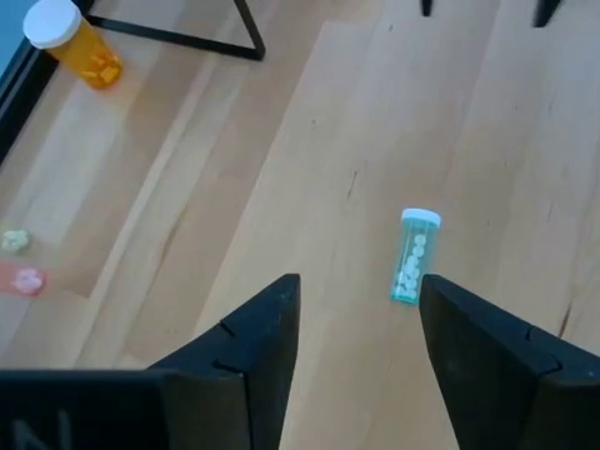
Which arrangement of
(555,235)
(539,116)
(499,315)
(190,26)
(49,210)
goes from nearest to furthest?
1. (499,315)
2. (555,235)
3. (539,116)
4. (49,210)
5. (190,26)

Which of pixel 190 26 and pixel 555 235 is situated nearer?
pixel 555 235

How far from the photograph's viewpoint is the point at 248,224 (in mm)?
318

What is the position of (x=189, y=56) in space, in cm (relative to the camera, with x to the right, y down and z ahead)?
(-10.2, -15.5, 38.0)

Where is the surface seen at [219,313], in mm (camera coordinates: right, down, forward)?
(-59, 65, 302)

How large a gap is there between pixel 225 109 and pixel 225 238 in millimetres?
116

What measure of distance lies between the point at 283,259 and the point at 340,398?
0.343 feet

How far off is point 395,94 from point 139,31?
10.02 inches

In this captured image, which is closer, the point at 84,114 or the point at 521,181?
the point at 521,181

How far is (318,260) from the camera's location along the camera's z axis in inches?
11.72

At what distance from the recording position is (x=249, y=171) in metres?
0.332

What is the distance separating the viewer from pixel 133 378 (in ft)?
0.122

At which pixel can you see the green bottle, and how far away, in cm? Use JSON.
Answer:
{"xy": [415, 255], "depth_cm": 27.5}

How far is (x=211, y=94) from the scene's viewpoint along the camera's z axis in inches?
14.29

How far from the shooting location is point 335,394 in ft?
0.877

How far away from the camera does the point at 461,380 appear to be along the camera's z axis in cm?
8.1

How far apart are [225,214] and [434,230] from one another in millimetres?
160

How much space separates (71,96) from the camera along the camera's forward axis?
1.292 ft
